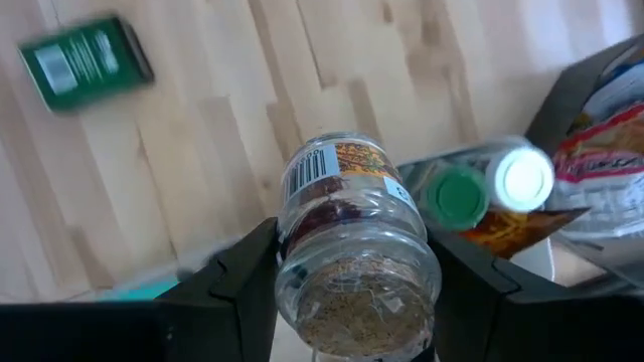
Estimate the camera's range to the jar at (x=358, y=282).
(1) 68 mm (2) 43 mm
1
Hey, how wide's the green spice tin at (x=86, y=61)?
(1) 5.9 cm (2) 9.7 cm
1
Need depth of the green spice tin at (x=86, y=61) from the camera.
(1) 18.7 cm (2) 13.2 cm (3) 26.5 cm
3
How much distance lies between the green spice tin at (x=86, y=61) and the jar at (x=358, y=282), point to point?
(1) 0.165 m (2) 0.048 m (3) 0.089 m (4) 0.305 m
4
